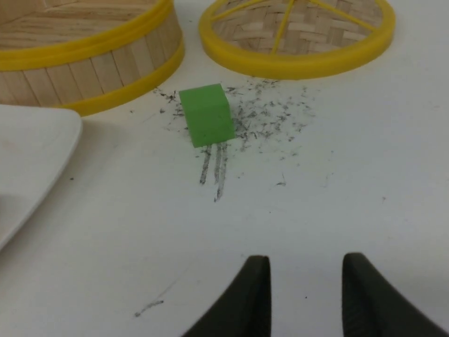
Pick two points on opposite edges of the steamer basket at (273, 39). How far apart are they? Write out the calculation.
Physical span: about 19.9 cm
Edges: (202, 39), (391, 39)
Span in the image = 391 - 202 = 189 px
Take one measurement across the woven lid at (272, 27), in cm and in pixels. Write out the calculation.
Physical span: about 17.9 cm
Edges: (212, 27), (378, 27)
Span in the image = 378 - 212 = 166 px
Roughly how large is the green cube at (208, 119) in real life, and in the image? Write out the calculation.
Physical span: about 4.6 cm
Edges: (200, 87), (215, 143)
Span in the image = sqrt((215 - 200)^2 + (143 - 87)^2) = 58 px
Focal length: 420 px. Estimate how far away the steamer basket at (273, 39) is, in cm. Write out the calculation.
Distance from the camera = focal length * physical span / span in the image = 420 * 19.9 / 189 = 44.2 cm
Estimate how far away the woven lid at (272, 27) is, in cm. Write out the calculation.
Distance from the camera = focal length * physical span / span in the image = 420 * 17.9 / 166 = 45.3 cm
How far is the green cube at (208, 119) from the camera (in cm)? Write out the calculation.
Distance from the camera = focal length * physical span / span in the image = 420 * 4.6 / 58 = 33.3 cm
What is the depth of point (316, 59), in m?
0.408
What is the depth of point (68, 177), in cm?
32.6
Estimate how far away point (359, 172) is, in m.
0.316
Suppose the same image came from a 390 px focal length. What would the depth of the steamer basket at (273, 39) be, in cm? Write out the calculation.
Distance from the camera = focal length * physical span / span in the image = 390 * 19.9 / 189 = 41.1 cm
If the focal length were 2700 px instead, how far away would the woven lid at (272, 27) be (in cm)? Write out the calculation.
Distance from the camera = focal length * physical span / span in the image = 2700 * 17.9 / 166 = 291.1 cm
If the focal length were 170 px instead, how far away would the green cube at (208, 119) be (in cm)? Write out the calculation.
Distance from the camera = focal length * physical span / span in the image = 170 * 4.6 / 58 = 13.5 cm
